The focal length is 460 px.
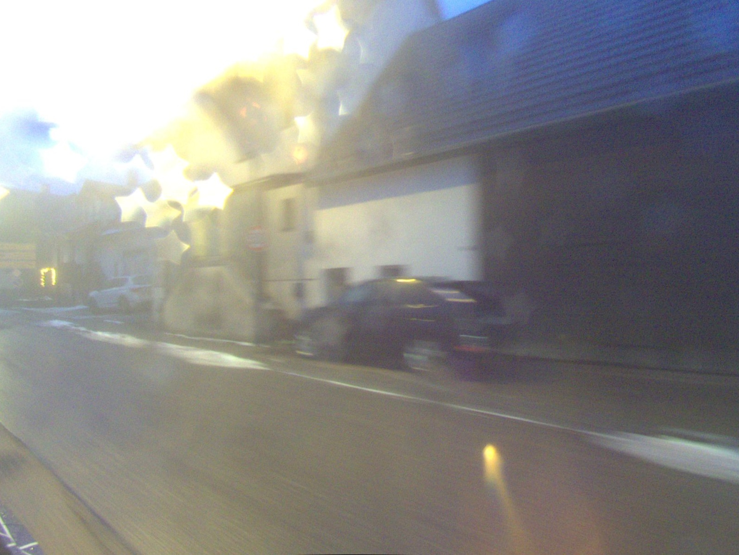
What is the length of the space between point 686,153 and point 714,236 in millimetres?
1206

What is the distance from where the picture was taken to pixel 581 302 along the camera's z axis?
761 cm

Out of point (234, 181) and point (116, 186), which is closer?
point (234, 181)

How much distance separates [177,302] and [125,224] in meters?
15.4

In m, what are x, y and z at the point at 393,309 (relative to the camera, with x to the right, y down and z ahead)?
(0.35, 0.47, 7.01)

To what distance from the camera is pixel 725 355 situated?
21.3 ft

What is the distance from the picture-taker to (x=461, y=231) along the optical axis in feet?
29.7

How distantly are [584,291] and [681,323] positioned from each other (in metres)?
1.35

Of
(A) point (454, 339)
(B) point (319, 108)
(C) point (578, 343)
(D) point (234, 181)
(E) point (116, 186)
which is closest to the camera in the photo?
(B) point (319, 108)

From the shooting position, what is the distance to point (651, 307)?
22.8ft

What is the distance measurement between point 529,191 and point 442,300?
2.87 meters

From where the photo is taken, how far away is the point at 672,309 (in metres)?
6.84

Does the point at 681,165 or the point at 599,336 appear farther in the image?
the point at 599,336

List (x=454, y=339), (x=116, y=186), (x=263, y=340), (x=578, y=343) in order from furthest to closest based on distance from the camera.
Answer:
(x=116, y=186)
(x=263, y=340)
(x=578, y=343)
(x=454, y=339)

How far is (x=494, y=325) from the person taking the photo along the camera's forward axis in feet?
22.5

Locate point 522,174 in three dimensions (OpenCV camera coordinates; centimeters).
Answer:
(269, -177, 819)

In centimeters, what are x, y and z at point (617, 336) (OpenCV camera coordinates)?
(384, 89, 728)

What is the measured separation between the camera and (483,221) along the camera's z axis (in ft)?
28.5

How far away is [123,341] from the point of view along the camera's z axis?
1151cm

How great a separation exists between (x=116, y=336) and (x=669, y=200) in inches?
495

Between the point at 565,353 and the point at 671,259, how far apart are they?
209 cm

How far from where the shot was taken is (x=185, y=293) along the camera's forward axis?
1276 cm

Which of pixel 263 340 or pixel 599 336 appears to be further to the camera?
pixel 263 340
